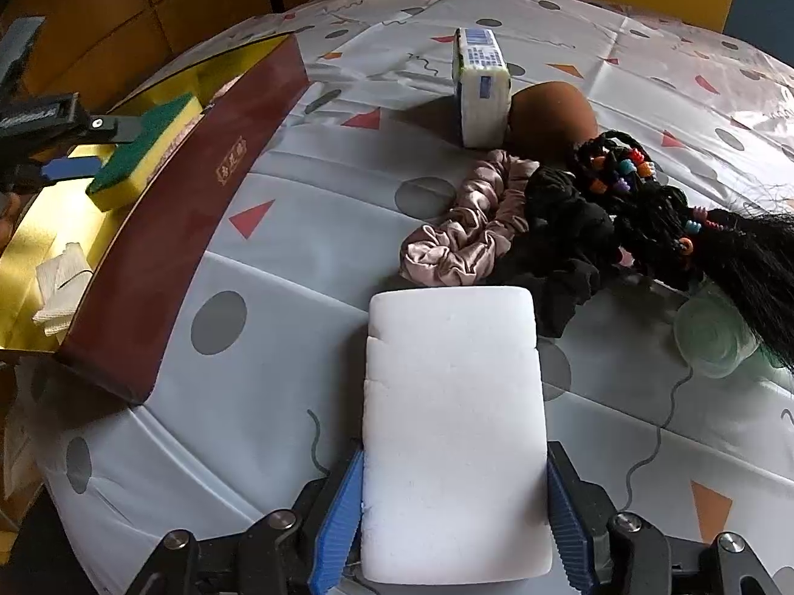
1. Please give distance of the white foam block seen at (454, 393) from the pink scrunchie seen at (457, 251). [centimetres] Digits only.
5.8
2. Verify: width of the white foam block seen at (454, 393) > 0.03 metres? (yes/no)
Yes
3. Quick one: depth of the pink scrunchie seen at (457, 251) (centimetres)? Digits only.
14.1
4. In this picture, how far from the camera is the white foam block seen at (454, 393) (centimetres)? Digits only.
11.3
